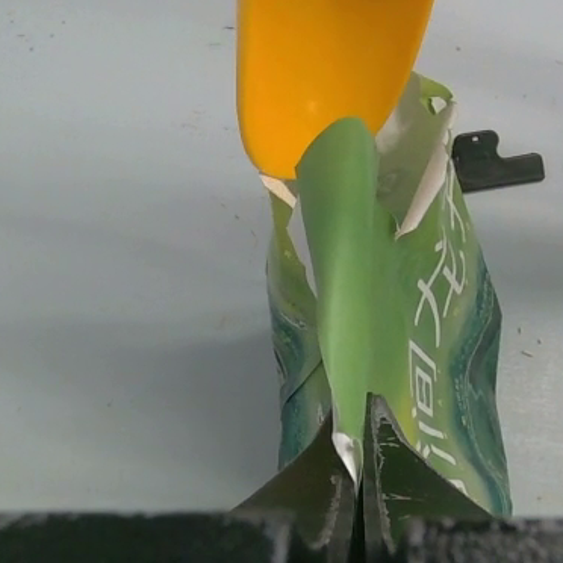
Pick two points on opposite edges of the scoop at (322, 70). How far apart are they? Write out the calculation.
True span ≈ 5.4 cm
Edges: (238, 70), (410, 70)
Apparent span = 410 - 238 = 172 px
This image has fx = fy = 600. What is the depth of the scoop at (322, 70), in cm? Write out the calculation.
Depth = focal length × true span / apparent span = 600 × 5.4 / 172 = 18.8 cm
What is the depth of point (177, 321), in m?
0.431
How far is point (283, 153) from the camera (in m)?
0.199
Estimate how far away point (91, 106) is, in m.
0.493
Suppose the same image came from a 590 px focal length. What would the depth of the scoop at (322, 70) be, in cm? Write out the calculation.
Depth = focal length × true span / apparent span = 590 × 5.4 / 172 = 18.5 cm
